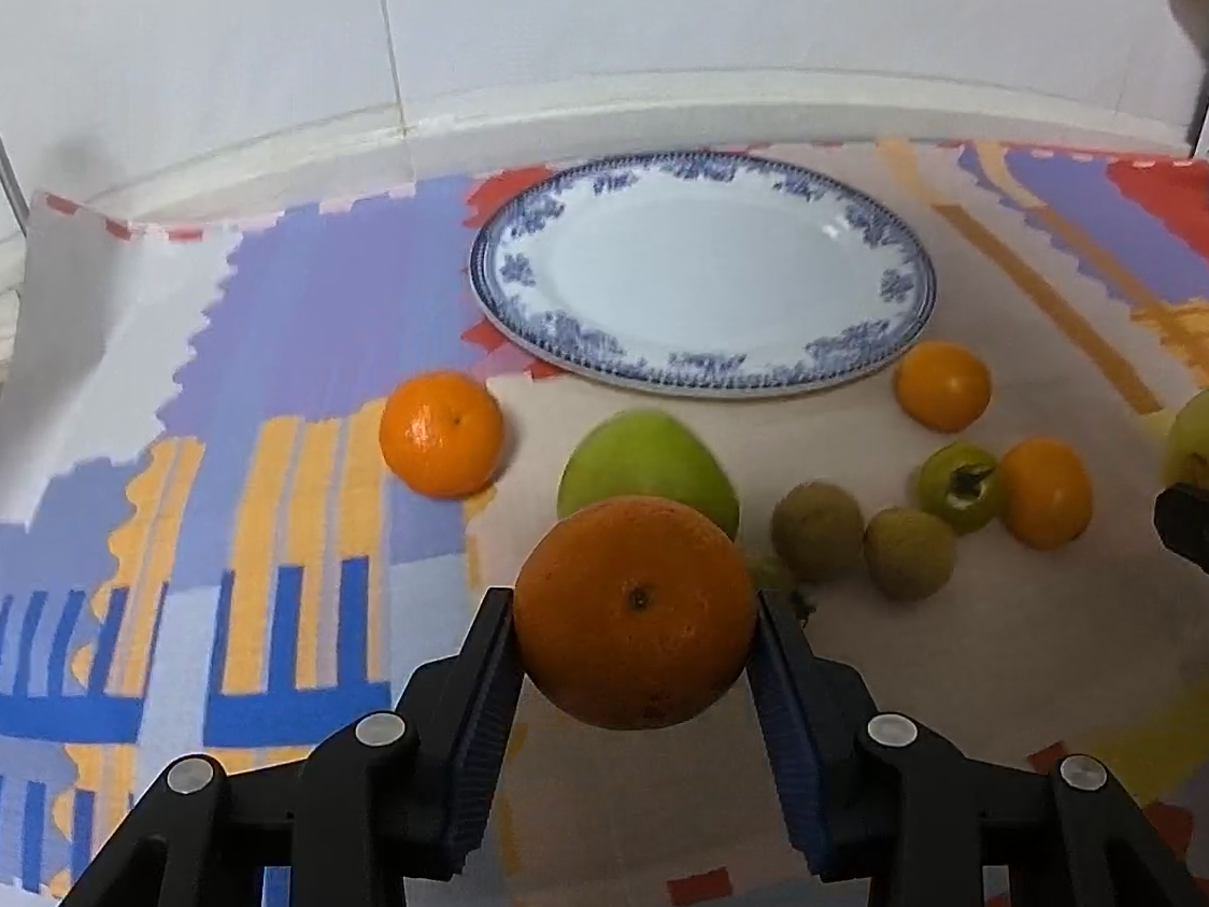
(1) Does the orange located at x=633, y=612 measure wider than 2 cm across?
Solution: Yep.
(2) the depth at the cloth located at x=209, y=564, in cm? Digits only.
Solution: 18.7
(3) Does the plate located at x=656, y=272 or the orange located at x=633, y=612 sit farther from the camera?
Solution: plate
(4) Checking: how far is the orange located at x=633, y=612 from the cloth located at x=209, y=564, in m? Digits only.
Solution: 0.173
